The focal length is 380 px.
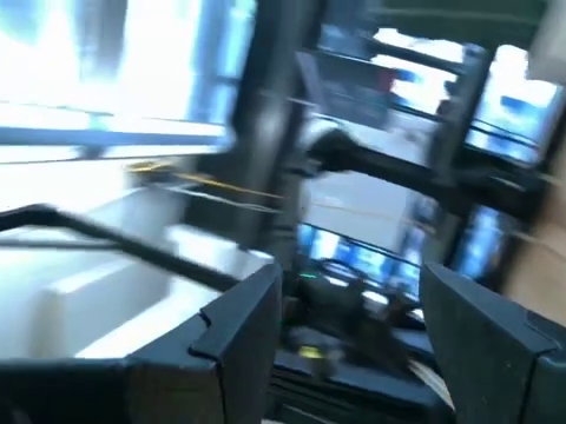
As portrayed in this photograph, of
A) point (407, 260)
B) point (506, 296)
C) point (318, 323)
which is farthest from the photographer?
point (407, 260)

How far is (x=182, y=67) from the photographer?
11.619 ft

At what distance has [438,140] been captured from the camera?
3.654 ft

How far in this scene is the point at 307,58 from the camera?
3478mm

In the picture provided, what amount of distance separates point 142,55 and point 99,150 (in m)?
0.968

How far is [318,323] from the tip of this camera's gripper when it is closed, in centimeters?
45.1

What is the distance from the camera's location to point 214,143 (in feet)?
12.636

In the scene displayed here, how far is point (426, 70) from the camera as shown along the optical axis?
313.9cm

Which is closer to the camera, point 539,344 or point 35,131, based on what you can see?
point 539,344

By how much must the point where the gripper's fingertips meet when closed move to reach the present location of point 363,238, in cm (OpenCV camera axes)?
(75.7, 23.4, 349.7)

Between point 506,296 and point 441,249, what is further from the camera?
point 441,249

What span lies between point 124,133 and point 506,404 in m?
3.035

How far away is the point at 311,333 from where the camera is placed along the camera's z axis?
52.5cm

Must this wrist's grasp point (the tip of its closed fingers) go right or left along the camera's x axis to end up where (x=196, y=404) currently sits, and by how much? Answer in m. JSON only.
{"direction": "left", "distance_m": 0.032}

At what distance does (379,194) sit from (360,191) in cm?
17.8

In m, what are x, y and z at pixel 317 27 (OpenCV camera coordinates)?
(0.316, -1.641, 3.383)

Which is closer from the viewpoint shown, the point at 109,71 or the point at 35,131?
the point at 35,131

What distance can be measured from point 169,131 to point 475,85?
2.708 metres

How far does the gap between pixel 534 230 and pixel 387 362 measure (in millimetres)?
364

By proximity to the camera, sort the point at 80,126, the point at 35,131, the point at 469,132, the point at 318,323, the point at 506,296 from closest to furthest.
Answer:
the point at 318,323 < the point at 506,296 < the point at 469,132 < the point at 35,131 < the point at 80,126

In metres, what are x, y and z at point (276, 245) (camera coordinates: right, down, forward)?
(-0.008, 0.052, 0.599)

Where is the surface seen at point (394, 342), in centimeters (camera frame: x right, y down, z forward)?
(15.2, 17.7, 50.7)

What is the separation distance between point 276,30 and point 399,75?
1.204m

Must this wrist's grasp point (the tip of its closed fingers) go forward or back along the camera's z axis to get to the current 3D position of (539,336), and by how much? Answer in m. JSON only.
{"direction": "back", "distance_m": 0.046}

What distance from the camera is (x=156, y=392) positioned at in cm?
4.1

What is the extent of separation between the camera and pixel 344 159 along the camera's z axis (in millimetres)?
717

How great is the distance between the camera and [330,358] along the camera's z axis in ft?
1.606
